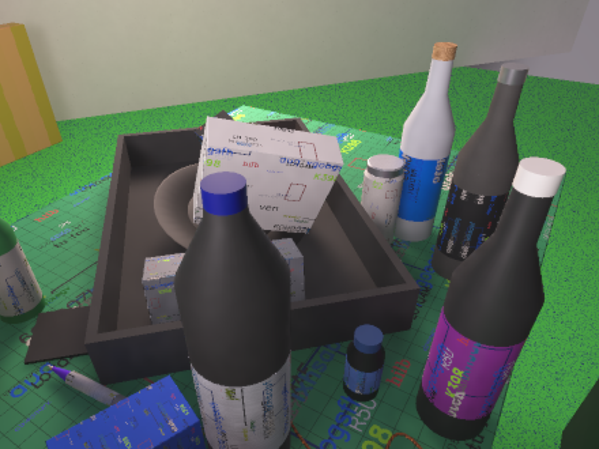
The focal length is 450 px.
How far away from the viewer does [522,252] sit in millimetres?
357

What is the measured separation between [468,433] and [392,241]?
35.5cm

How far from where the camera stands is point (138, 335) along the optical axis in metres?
0.487

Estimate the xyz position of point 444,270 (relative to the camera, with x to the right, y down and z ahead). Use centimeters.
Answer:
(21.9, 7.0, 68.7)

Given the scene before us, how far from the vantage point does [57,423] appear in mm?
473

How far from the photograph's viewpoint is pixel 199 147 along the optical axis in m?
1.007

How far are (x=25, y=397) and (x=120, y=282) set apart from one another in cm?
20.9

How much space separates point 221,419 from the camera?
370mm

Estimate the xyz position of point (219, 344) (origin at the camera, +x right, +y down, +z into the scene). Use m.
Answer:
(-0.057, 0.086, 0.314)

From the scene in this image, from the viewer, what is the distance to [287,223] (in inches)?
29.66

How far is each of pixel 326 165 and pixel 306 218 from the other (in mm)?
119

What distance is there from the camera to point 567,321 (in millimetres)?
1699

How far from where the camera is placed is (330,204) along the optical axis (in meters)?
0.852

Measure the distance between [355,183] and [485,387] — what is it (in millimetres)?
580

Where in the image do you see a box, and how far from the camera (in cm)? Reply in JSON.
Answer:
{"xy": [271, 170], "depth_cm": 65.4}
